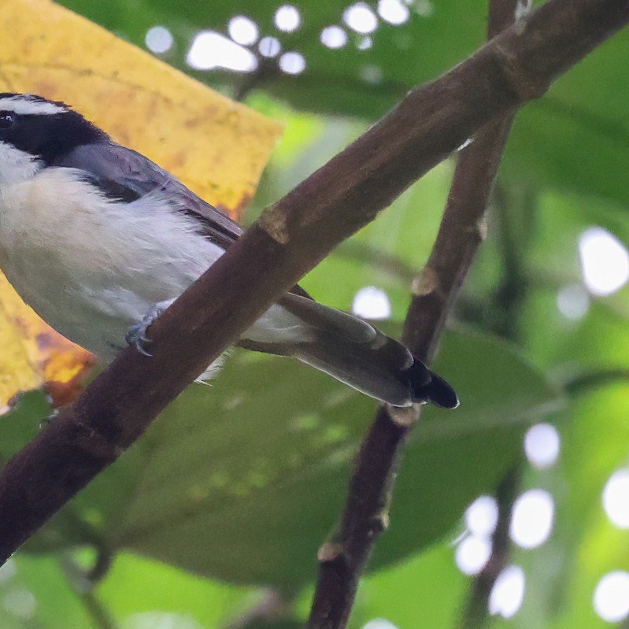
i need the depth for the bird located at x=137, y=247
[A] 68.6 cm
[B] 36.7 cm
[B] 36.7 cm
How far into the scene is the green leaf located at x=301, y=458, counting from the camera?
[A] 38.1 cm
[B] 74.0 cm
[A] 38.1 cm
